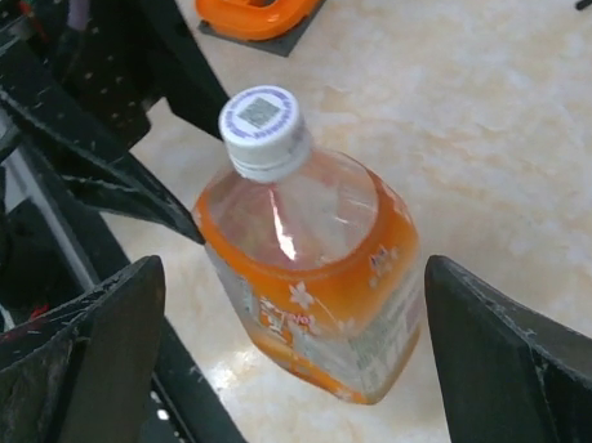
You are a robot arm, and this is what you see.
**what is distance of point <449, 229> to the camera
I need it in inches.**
17.0

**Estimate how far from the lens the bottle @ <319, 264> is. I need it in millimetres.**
220

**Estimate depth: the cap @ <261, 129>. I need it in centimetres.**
19.1

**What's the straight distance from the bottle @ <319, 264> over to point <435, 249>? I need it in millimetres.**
231

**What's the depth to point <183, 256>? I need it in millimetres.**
509

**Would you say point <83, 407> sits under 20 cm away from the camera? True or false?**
true

